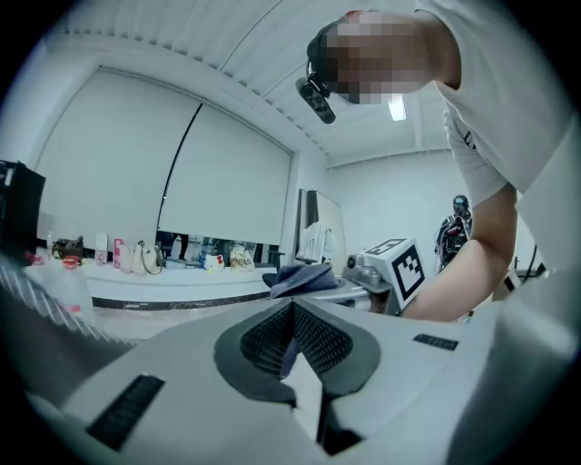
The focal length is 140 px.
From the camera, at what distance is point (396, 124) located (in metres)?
1.597

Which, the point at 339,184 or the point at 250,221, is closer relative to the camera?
the point at 250,221

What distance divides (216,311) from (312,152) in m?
3.204

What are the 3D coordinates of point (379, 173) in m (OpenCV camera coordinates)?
(1.792, -1.213, 2.400)

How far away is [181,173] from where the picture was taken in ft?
4.150

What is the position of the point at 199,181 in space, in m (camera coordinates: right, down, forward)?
(-1.121, -0.620, 1.426)

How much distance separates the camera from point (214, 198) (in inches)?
62.32

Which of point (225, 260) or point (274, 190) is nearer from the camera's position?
point (225, 260)

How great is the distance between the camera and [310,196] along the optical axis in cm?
235.3

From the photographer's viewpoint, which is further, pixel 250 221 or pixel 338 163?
pixel 338 163

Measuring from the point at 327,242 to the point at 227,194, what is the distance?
1439 millimetres

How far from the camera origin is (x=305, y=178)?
8.264 feet

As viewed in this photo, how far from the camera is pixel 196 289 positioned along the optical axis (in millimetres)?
1265

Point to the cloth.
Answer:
[299, 278]

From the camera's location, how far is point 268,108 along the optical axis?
171.2 cm

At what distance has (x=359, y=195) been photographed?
2.651m

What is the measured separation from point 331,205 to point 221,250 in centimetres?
209.5

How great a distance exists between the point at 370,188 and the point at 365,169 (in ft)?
1.547
